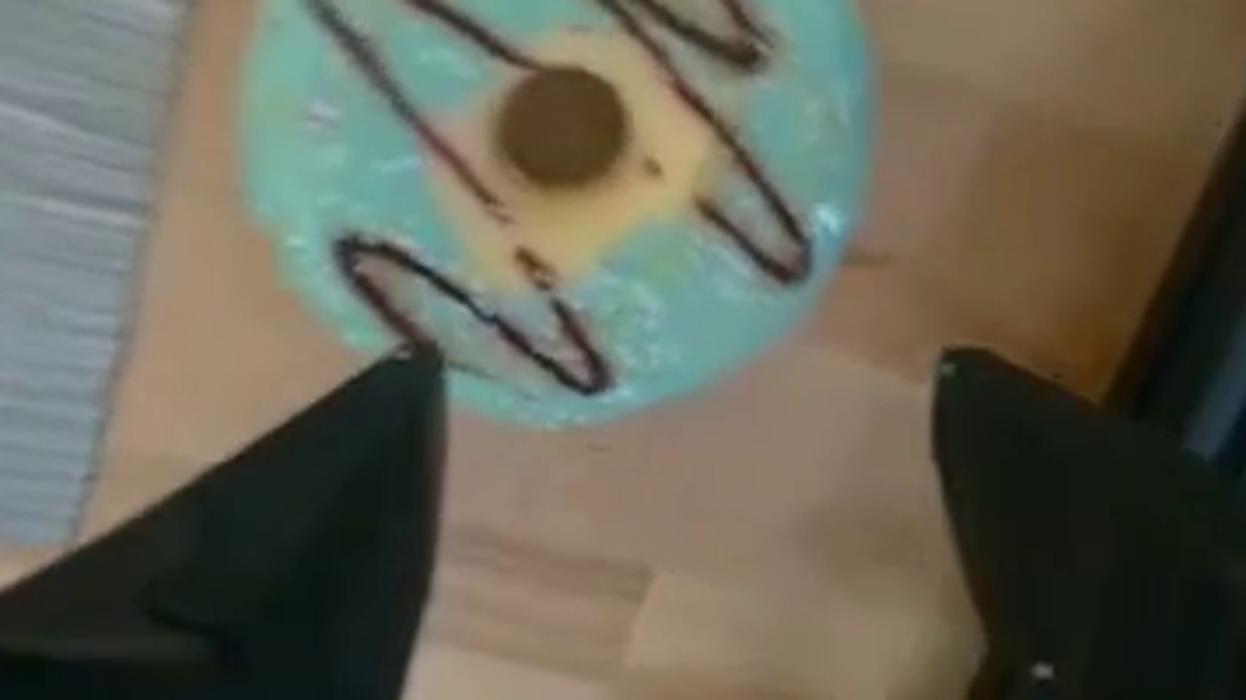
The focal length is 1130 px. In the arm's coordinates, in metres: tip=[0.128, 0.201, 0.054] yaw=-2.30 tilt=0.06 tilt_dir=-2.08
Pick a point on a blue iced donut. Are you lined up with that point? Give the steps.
Blue iced donut: at (726, 194)
Going straight down, the gripper lands at: (642, 159)
Offset right in the picture ≈ 0.012 m
Offset up in the picture ≈ -0.005 m
Picture right, in the arm's axes = (cos(yaw), sin(yaw)) = (cos(-2.30), sin(-2.30)) = (-0.666, -0.746)
Picture up, in the arm's axes = (-sin(yaw), cos(yaw)) = (0.746, -0.666)
Move = offset right * picture right + offset up * picture up = 0.012 * (-0.666, -0.746) + (-0.005) * (0.746, -0.666) = (-0.012, -0.006) m
Target = tip + move = (0.128, 0.201) + (-0.012, -0.006) = (0.116, 0.195) m
Distance to move = sqrt((-0.012)^2 + (-0.006)^2) = 0.013 m
Lined up (within 0.02 m)? 0.013 < 0.02, so yes
